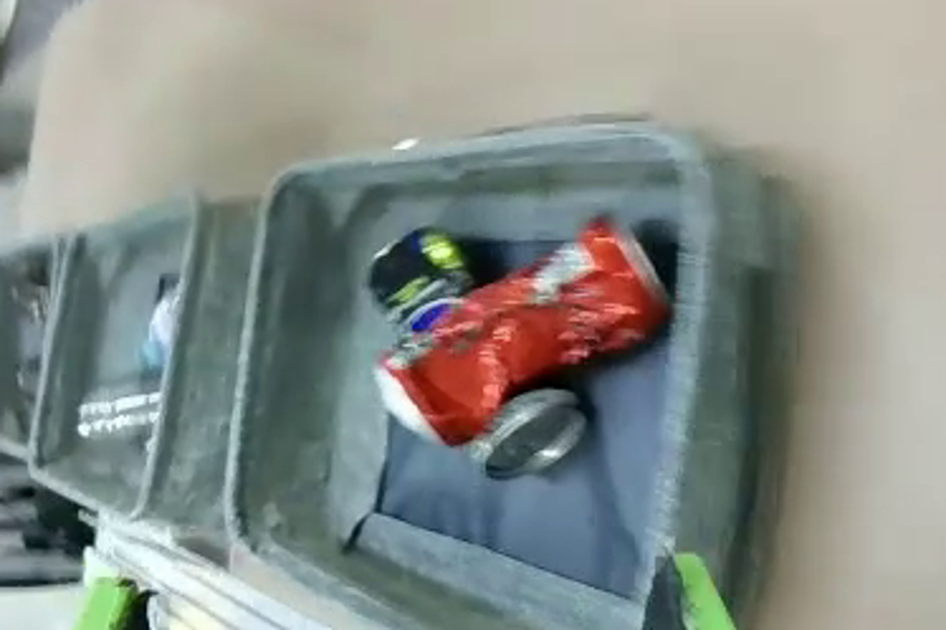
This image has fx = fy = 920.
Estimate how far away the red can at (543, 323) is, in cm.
40.7
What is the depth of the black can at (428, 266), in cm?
47.9
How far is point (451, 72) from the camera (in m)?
0.533
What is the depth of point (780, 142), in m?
0.361
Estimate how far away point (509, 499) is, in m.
0.458
